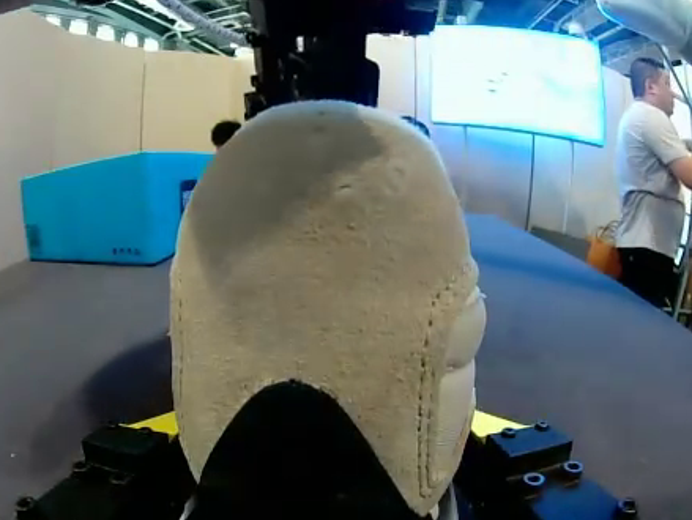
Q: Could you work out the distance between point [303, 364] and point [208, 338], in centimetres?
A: 2.7 cm
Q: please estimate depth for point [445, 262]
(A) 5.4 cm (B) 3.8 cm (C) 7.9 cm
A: C
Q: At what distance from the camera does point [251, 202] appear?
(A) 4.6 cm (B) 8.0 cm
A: B
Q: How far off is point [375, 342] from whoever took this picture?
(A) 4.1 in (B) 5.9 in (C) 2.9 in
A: C
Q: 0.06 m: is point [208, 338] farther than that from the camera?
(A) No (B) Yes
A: B
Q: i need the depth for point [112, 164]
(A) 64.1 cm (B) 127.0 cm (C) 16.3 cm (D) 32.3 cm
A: D
